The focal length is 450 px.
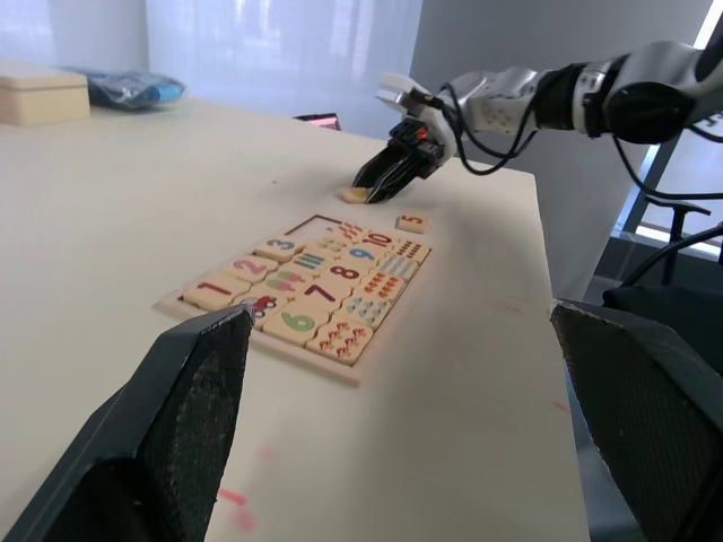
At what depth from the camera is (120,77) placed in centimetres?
66.1

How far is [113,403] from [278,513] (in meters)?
0.12

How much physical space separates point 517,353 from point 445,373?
57 mm

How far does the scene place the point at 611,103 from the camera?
1.261 feet

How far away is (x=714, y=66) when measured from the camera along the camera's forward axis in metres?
0.34

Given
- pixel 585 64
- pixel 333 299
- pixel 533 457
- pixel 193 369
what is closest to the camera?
pixel 193 369

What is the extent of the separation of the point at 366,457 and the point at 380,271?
0.16 m

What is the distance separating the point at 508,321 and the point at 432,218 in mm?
188

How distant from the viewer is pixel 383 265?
338 millimetres

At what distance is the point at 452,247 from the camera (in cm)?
40.1

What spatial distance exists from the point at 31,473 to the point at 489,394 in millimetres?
198

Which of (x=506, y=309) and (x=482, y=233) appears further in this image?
(x=482, y=233)

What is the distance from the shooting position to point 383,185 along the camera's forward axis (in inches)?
18.67

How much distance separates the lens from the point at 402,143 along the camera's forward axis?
0.47 meters

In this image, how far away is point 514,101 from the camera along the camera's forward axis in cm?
45.0

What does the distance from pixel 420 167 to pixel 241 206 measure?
19.8 centimetres

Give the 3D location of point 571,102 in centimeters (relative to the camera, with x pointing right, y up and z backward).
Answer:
(20.3, 15.9, -42.0)

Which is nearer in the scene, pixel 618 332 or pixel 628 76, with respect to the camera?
pixel 618 332

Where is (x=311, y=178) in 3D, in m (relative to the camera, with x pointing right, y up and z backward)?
(-0.055, 0.104, -0.518)

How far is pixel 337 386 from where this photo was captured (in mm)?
218

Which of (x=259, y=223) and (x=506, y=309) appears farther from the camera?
(x=259, y=223)

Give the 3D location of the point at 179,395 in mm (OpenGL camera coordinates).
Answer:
(-26, -18, -64)

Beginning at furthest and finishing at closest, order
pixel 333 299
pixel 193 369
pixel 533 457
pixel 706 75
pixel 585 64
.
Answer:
1. pixel 585 64
2. pixel 706 75
3. pixel 333 299
4. pixel 533 457
5. pixel 193 369
